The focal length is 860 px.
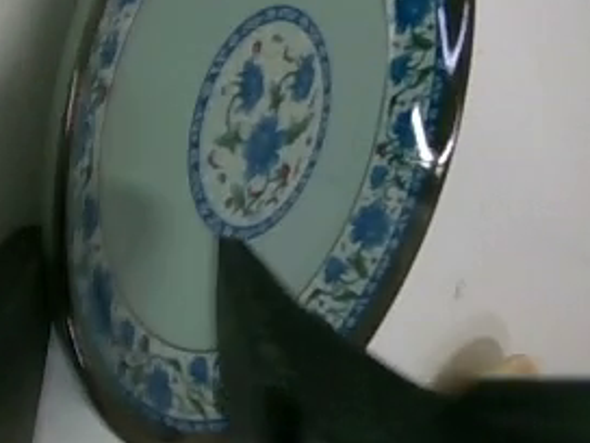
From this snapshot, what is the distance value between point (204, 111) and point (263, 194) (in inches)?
1.28

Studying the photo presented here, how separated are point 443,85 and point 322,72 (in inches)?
1.82

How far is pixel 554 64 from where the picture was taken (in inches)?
14.20

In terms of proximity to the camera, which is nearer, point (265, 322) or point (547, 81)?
point (265, 322)

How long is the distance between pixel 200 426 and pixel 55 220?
7.3 cm

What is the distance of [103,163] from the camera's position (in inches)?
5.85

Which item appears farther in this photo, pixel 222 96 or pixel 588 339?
pixel 588 339

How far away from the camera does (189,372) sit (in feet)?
0.615

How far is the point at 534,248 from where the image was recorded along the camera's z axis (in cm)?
40.9

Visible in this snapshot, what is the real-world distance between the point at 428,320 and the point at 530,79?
0.102 m

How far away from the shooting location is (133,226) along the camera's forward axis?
161 millimetres

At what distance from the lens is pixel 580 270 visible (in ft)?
1.634

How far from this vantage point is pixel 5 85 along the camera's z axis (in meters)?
0.130

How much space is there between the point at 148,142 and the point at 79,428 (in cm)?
6.0

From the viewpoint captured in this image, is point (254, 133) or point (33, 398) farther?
point (254, 133)

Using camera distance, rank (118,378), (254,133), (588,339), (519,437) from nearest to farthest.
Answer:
(519,437) → (118,378) → (254,133) → (588,339)

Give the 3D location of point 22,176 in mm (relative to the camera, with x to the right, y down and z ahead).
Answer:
(-46, -7, 138)

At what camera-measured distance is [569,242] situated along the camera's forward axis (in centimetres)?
46.2

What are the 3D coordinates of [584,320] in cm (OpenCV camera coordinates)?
(16.9, 5.7, 54.2)

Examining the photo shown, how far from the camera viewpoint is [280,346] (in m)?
0.094

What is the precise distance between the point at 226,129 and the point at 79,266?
5.1 centimetres

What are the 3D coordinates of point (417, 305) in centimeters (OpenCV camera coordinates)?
(4.1, 2.8, 30.7)

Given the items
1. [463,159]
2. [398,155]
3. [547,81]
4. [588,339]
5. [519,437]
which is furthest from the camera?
[588,339]
